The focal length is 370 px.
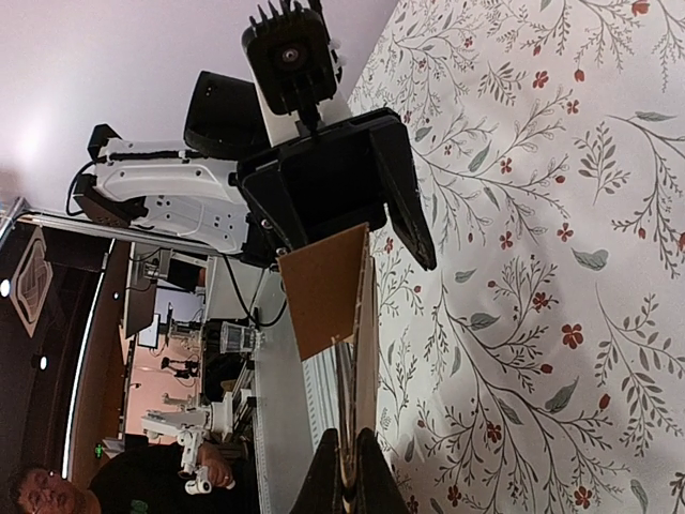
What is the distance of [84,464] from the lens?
312.6 centimetres

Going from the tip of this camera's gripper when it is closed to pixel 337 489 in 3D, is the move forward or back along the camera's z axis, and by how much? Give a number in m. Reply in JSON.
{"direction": "back", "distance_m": 0.027}

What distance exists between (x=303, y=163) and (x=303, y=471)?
1.784 feet

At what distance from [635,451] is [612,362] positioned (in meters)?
0.055

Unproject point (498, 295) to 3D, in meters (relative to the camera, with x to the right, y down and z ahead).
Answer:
(0.118, 0.031, 0.263)

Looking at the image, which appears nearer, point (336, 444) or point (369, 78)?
point (336, 444)

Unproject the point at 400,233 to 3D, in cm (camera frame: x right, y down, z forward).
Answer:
(3.2, -1.2, 20.2)

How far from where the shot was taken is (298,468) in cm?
56.6

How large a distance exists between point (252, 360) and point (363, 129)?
93.5cm

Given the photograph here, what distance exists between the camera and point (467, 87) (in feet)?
1.085

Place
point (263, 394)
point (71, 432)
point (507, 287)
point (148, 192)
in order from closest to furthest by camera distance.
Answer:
point (507, 287)
point (148, 192)
point (263, 394)
point (71, 432)

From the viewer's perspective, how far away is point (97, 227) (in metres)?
0.771

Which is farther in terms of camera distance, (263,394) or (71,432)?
(71,432)

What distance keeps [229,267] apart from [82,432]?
432.5cm

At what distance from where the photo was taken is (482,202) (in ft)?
0.969

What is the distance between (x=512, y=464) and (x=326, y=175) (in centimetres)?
23.3

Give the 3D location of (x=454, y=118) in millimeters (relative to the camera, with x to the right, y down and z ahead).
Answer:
(113, -140, 345)

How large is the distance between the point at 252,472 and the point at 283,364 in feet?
2.024

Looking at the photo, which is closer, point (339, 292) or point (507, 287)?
point (339, 292)

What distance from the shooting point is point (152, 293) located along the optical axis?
1.112 meters

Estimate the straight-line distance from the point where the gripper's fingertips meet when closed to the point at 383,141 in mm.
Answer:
140

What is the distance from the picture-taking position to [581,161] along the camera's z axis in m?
0.206

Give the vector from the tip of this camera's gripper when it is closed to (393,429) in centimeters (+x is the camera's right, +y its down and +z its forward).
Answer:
(5.0, 13.0, 25.8)

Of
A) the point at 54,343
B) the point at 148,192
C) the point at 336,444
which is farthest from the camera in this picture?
the point at 54,343

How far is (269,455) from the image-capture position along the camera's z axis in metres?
0.737

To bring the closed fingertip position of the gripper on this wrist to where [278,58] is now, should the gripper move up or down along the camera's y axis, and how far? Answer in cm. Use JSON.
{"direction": "up", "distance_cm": 14.1}

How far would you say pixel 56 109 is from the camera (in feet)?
1.820
